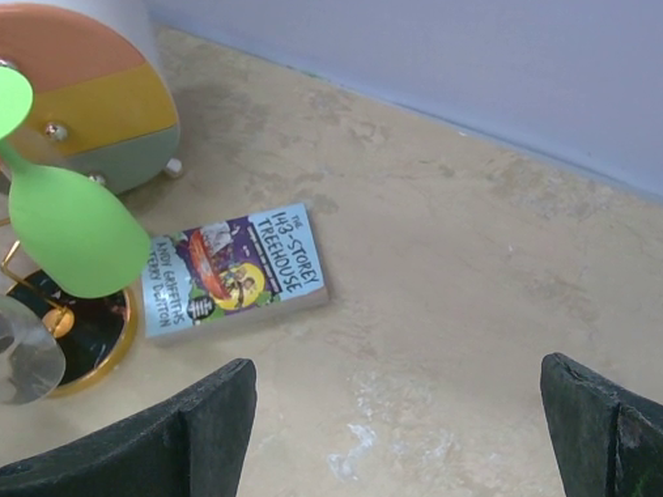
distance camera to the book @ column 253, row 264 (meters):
0.587
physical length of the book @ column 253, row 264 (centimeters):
19.9
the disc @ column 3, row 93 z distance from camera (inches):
12.3
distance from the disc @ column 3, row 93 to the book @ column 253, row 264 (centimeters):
29.8
